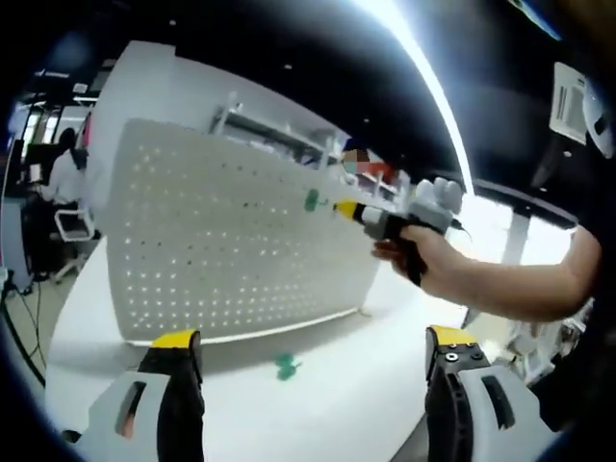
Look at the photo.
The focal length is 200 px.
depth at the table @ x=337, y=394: 1 foot
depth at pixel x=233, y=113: 6 feet
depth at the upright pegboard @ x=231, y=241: 1 foot
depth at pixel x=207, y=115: 7 feet
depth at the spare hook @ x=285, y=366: 1 foot
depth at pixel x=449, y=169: 13 feet
